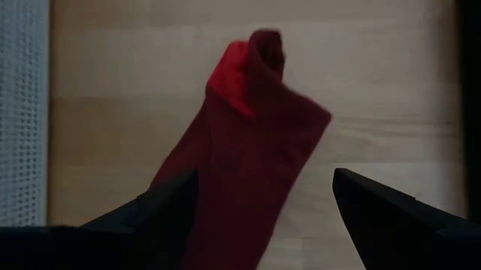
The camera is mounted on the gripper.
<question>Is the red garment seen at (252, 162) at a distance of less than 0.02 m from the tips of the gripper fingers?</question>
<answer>no</answer>
